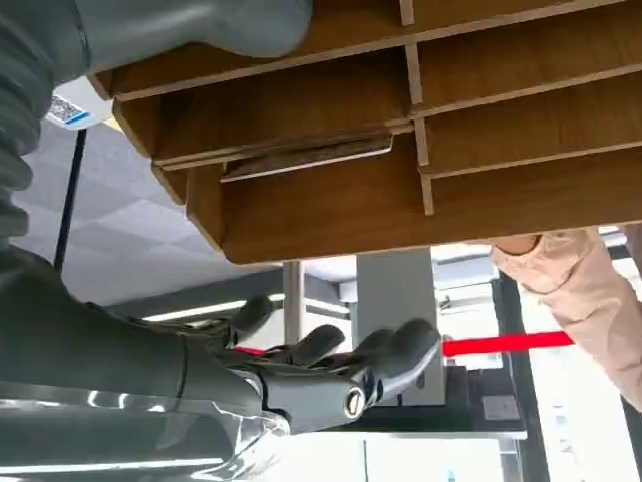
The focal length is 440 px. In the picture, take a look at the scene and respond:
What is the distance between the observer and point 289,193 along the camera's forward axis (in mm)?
211

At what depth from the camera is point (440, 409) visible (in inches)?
38.03

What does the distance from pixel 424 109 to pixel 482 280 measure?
339.5cm

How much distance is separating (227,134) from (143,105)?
3.4cm

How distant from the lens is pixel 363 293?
3.735 feet

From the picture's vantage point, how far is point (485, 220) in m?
0.179

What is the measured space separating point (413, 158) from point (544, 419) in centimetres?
332.6

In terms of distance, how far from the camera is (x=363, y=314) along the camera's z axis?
3.668ft

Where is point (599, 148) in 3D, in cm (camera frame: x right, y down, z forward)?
(9.6, -3.2, 15.0)

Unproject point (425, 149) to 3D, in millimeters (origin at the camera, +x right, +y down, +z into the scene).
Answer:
(39, -34, 161)

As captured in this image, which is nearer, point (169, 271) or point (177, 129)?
point (177, 129)

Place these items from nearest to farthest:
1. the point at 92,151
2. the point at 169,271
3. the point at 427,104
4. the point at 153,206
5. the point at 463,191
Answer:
the point at 427,104 < the point at 463,191 < the point at 92,151 < the point at 153,206 < the point at 169,271

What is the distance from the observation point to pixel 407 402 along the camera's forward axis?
39.15 inches

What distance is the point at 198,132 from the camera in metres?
0.173

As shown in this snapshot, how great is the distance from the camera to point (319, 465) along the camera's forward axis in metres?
3.172

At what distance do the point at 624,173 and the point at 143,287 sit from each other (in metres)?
3.611

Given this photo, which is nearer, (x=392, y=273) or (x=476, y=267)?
(x=392, y=273)

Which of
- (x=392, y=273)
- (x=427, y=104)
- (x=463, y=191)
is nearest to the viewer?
(x=427, y=104)

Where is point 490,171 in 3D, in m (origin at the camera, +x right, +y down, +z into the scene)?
(0.073, -0.030, 0.187)

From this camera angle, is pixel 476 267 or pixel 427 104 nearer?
pixel 427 104

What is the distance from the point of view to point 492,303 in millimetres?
3332

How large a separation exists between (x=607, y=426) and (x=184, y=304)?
3.103 metres

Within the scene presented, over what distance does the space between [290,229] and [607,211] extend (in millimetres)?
131
